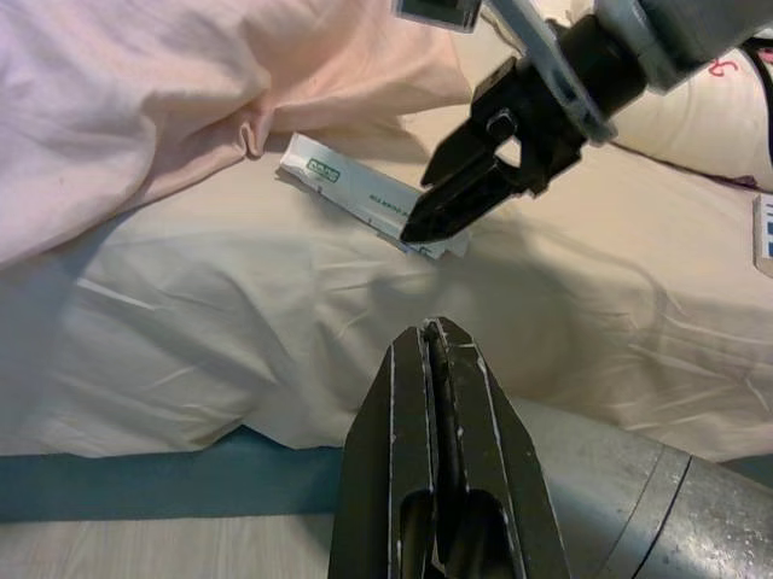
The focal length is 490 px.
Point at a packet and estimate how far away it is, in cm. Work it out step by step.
Pixel: (350, 187)
Edges: (290, 141), (462, 254)
Apparent span = sqrt((462 - 290)**2 + (254 - 141)**2) = 206 px
True span ~ 15.7 cm
Distance from the camera = focal length * true span / apparent span = 490 * 15.7 / 206 = 37.3 cm
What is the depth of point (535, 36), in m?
0.218
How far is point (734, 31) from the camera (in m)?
0.193
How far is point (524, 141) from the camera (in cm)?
25.6
